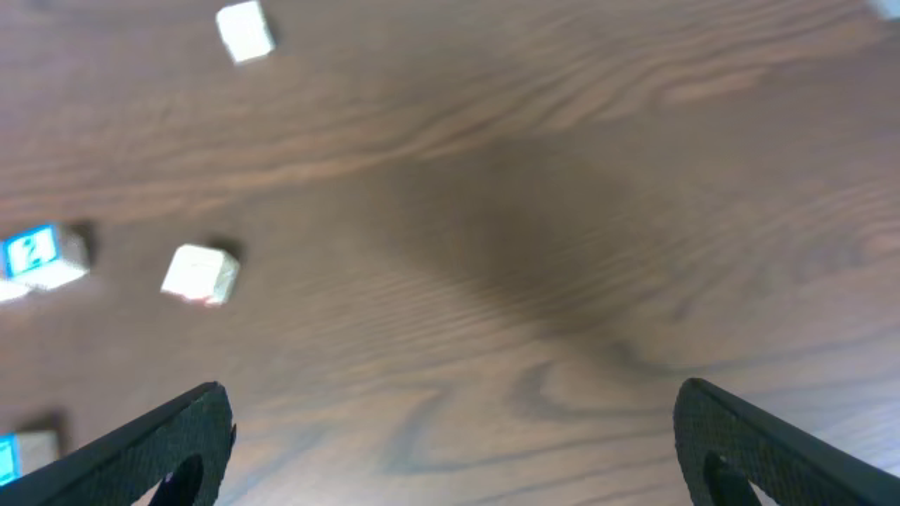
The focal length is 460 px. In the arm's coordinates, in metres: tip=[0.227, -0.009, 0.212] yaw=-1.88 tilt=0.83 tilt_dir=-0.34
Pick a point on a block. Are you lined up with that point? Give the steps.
Block: at (201, 274)
Spot straight below the gripper: (434, 434)
Error right in the image ≈ -0.156 m
Error up in the image ≈ 0.096 m
Image right, in the arm's axes = (cos(yaw), sin(yaw)) = (cos(-1.88), sin(-1.88)) = (-0.304, -0.953)
Image up, in the arm's axes = (-sin(yaw), cos(yaw)) = (0.953, -0.304)
Move = error right · image right + error up · image up = -0.156 · (-0.304, -0.953) + 0.096 · (0.953, -0.304) = (0.139, 0.119) m
Goal = tip + move = (0.227, -0.009) + (0.139, 0.119) = (0.366, 0.110) m
Distance to move = √(0.139² + 0.119²) = 0.183 m
Lined up (within 0.02 m)? 0.183 ≥ 0.02, so no
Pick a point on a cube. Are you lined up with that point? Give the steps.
Cube: at (45, 253)
Spot straight below the gripper: (434, 434)
Error right in the image ≈ -0.258 m
Error up in the image ≈ 0.107 m
Image right, in the arm's axes = (cos(yaw), sin(yaw)) = (cos(-1.88), sin(-1.88)) = (-0.304, -0.953)
Image up, in the arm's axes = (-sin(yaw), cos(yaw)) = (0.953, -0.304)
Move = error right · image right + error up · image up = -0.258 · (-0.304, -0.953) + 0.107 · (0.953, -0.304) = (0.180, 0.213) m
Goal = tip + move = (0.227, -0.009) + (0.180, 0.213) = (0.407, 0.204) m
Distance to move = √(0.180² + 0.213²) = 0.279 m
Lined up (within 0.02 m)? 0.279 ≥ 0.02, so no
